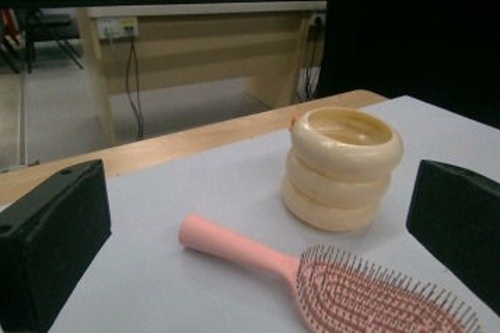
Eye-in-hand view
**Would you mind estimating how wide the cup is?**
About 96 mm

**So how far away from us is the cup in this picture?**
About 260 mm

**how far is the cup near (341, 168) from the brush near (320, 276) in real life**
About 91 mm

